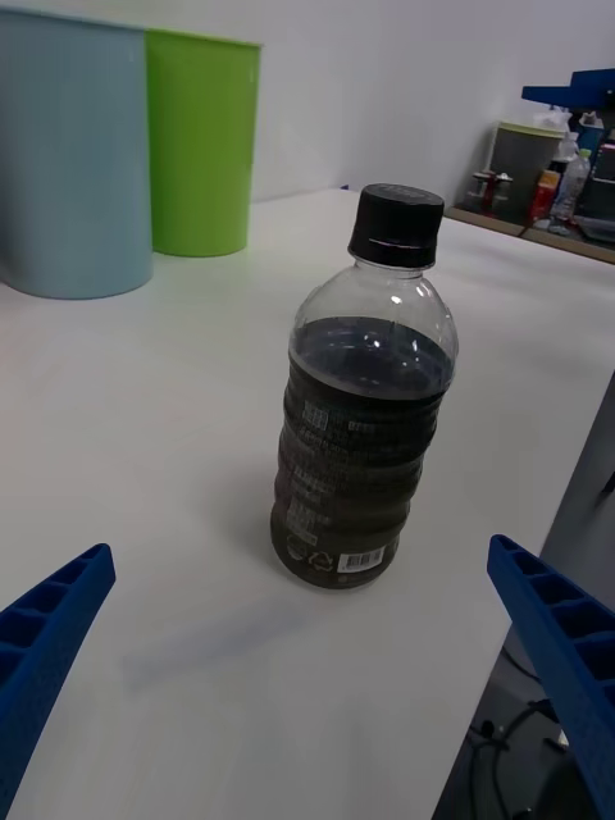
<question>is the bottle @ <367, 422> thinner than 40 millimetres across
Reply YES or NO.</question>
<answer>NO</answer>
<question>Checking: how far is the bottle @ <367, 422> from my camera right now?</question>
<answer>roughly 192 millimetres</answer>
